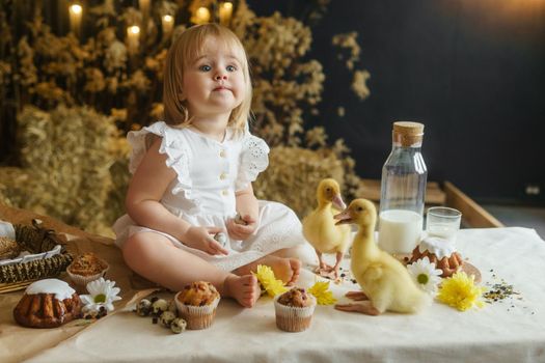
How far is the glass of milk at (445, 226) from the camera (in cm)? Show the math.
Edge pixels: (450, 207), (450, 241)
Physical size ~ 8.4 cm
Size in pixels = 241 - 207 = 34 px
Focal length ~ 600 px
Distance from the camera = focal length * physical size / size in pixels = 600 * 8.4 / 34 = 148.2 cm
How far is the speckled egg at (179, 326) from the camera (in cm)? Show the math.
Edge pixels: (170, 325), (186, 325)
Physical size ~ 3.0 cm
Size in pixels = 186 - 170 = 16 px
Distance from the camera = focal length * physical size / size in pixels = 600 * 3.0 / 16 = 112.5 cm
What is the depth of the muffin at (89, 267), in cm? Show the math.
Edge pixels: (69, 278), (105, 261)
Physical size ~ 8.2 cm
Size in pixels = sqrt((105 - 69)**2 + (278 - 261)**2) = 40 px
Distance from the camera = focal length * physical size / size in pixels = 600 * 8.2 / 40 = 123.0 cm
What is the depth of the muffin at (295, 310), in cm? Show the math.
Edge pixels: (295, 287), (295, 332)
Physical size ~ 8.2 cm
Size in pixels = 332 - 287 = 45 px
Distance from the camera = focal length * physical size / size in pixels = 600 * 8.2 / 45 = 109.3 cm
